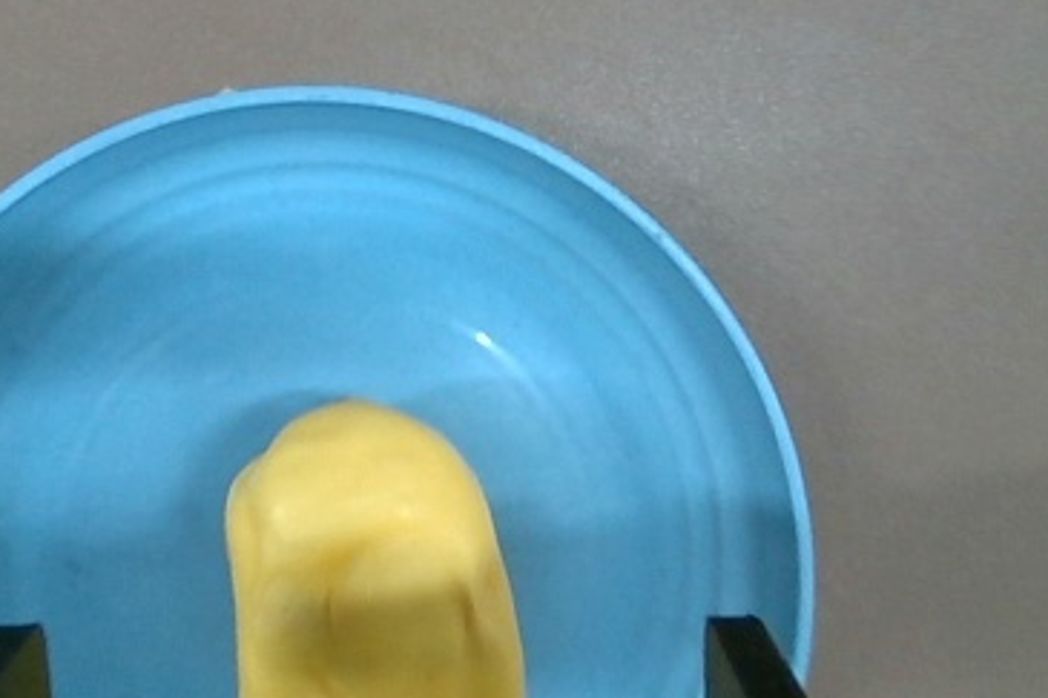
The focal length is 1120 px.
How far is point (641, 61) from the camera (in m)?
0.239
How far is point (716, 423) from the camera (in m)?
0.221
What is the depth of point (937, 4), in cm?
23.9
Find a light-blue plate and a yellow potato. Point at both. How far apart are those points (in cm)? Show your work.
Light-blue plate: at (44, 380), depth ≈ 23.0 cm
Yellow potato: at (380, 682), depth ≈ 18.5 cm
Difference across the image ≈ 8.5 cm
Depth difference = 23.0 − 18.5 = 4.5 cm
Total distance = √(difference across the image² + depth difference²) = √(8.5² + 4.5²) = 9.6 cm
